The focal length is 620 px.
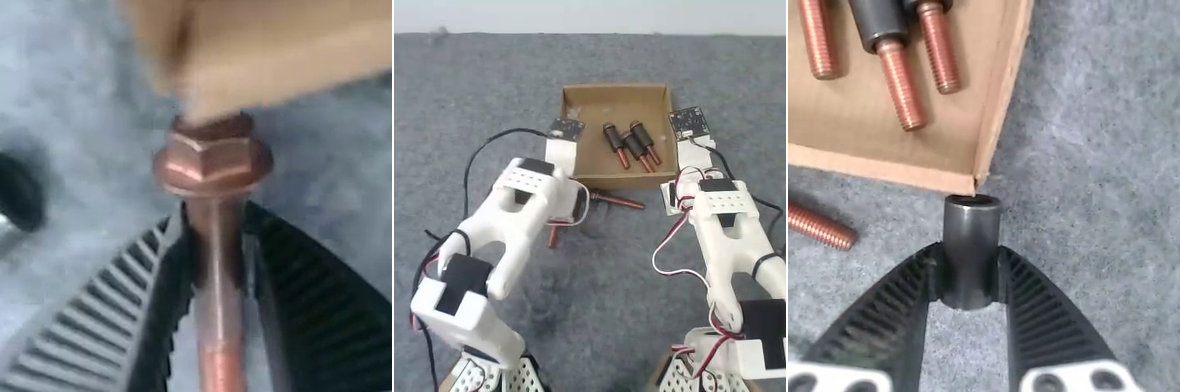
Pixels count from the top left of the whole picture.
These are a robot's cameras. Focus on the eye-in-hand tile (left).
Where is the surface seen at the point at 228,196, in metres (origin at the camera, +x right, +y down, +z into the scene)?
(0.006, 0.000, 0.105)

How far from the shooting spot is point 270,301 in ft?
0.322

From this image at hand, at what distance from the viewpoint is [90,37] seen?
11.5 cm

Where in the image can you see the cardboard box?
(276,43)

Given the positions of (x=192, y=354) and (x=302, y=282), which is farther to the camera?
(x=192, y=354)

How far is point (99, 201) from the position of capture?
5.15 inches

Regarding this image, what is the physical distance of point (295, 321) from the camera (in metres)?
0.091

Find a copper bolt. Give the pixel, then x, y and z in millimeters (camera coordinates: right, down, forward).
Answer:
[212,159], at (3, -6, 101)

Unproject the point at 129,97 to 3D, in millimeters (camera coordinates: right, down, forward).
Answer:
(-13, -19, 120)

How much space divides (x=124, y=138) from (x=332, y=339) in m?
0.059

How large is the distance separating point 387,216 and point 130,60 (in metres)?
0.062

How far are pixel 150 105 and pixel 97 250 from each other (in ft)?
0.114

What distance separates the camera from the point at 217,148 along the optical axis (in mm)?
101

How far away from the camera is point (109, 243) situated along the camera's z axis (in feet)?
0.442

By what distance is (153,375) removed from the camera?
92 millimetres

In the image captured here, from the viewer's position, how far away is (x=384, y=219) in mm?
129

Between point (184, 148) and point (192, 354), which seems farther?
point (192, 354)

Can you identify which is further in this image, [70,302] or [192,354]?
[192,354]
